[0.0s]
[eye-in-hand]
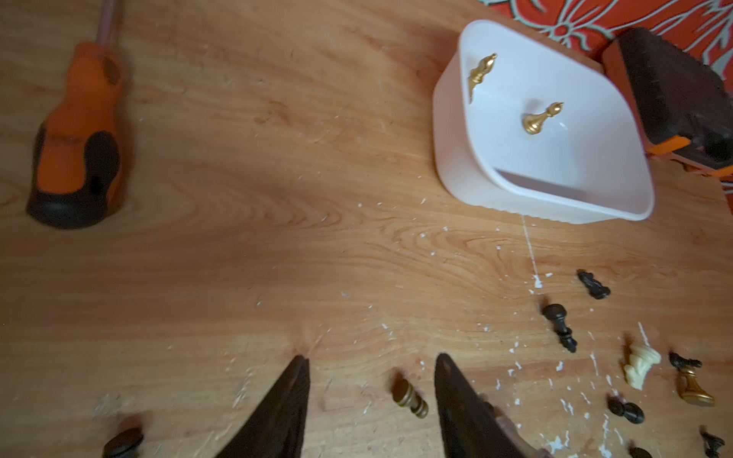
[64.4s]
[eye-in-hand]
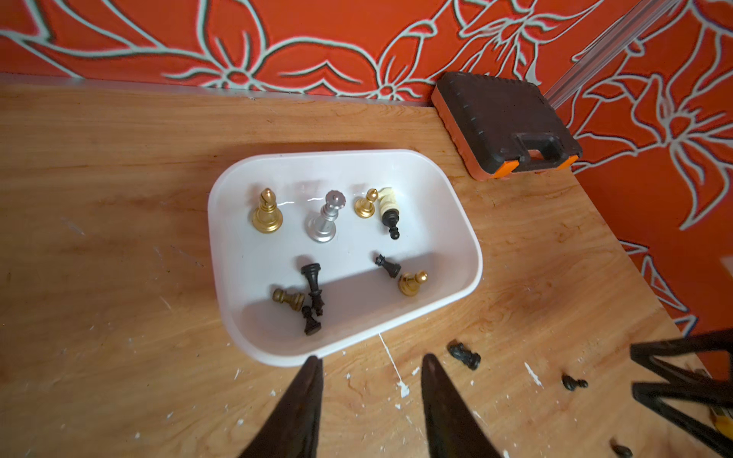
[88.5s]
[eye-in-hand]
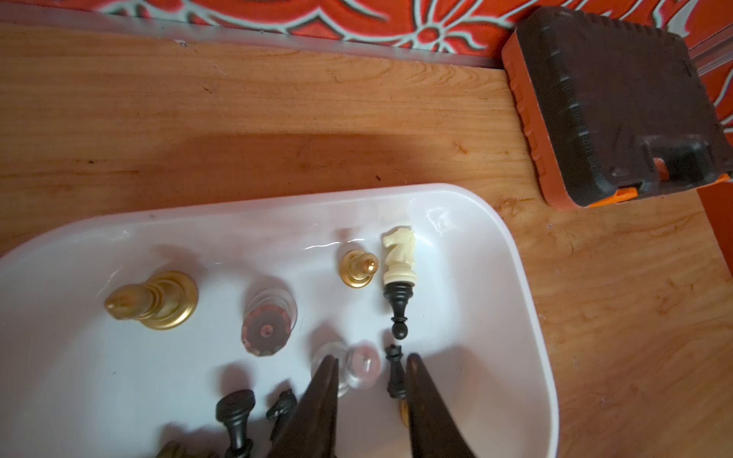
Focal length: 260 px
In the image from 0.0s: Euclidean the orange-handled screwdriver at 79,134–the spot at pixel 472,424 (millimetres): 217
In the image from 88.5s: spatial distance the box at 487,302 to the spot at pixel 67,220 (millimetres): 260
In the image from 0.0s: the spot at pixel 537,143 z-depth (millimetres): 321
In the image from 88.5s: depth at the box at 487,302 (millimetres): 176
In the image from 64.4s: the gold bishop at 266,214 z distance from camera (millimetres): 244
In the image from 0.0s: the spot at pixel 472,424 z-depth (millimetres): 64
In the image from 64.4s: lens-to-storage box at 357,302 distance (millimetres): 266
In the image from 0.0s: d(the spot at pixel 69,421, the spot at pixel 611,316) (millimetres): 459
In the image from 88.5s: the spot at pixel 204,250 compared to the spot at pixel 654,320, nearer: spot at pixel 204,250
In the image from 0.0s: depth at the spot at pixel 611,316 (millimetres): 294
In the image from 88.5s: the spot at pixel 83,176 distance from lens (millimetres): 153
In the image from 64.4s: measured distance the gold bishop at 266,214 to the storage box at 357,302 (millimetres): 122
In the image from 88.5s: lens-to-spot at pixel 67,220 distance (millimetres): 146
